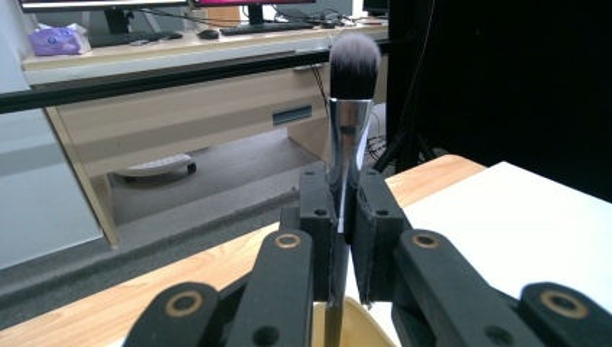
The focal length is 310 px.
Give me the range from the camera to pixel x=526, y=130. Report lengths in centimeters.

115.9

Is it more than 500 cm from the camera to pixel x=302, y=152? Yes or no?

no

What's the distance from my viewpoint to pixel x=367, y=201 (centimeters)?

8.5

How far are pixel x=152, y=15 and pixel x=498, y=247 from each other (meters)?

1.948

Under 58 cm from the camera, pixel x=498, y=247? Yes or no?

yes

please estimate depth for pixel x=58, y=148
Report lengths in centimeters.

105.7

